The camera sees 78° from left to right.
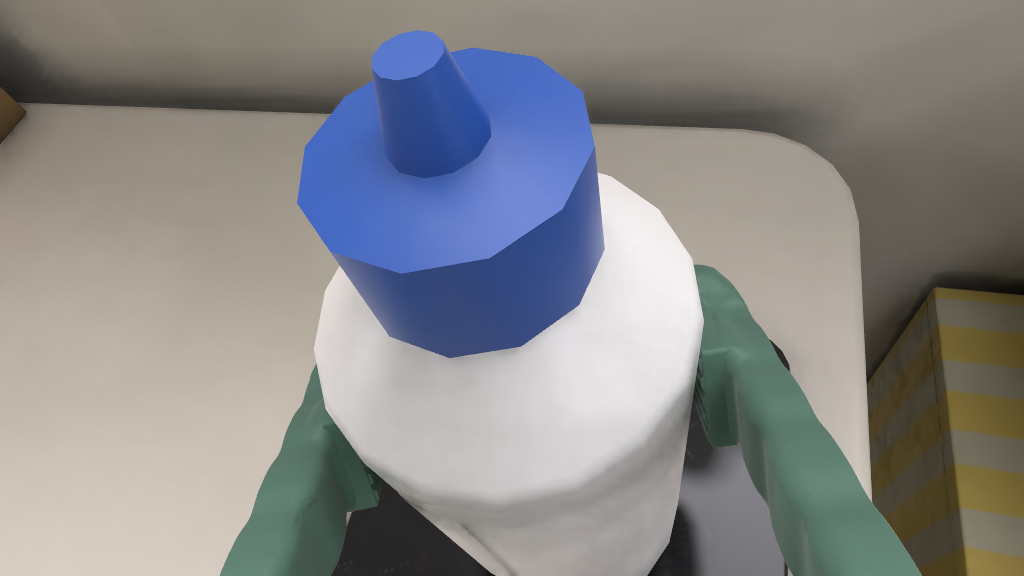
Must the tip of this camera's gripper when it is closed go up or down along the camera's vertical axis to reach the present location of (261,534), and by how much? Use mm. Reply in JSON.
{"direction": "down", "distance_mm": 25}

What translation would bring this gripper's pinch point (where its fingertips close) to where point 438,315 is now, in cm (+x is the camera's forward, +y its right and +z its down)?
(-8.5, -1.5, -1.5)

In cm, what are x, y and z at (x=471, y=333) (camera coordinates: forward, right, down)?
(9.6, -0.6, 0.7)

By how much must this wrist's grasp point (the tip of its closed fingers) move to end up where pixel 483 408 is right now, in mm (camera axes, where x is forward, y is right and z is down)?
(-72, -9, 1)

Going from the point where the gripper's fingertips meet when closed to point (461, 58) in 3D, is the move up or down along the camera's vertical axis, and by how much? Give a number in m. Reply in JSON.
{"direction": "up", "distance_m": 0.056}

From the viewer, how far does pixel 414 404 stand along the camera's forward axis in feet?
0.35

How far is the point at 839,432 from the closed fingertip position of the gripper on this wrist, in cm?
16.5

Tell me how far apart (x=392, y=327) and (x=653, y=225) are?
0.185ft

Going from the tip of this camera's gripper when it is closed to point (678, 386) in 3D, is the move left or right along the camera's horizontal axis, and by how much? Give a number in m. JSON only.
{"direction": "right", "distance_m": 0.025}

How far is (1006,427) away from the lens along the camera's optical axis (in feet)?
1.32

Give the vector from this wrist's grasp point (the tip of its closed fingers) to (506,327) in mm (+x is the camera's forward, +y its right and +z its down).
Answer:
(-81, -5, -13)

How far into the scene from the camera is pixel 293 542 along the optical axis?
112 mm

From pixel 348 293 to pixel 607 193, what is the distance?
54 mm

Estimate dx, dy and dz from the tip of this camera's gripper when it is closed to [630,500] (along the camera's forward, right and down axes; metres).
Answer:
(-0.043, 0.020, 0.025)

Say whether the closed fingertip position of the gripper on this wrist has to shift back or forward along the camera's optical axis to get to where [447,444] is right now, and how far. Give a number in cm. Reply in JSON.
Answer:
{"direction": "back", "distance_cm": 6.9}

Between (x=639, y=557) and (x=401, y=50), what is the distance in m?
0.16

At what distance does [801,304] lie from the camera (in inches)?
11.80

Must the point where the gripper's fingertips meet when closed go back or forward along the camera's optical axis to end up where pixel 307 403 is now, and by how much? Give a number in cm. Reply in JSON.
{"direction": "back", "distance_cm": 2.0}

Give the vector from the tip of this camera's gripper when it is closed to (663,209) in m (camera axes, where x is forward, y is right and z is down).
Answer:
(0.168, 0.077, -0.061)

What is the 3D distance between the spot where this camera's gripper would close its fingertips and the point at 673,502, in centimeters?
5.9
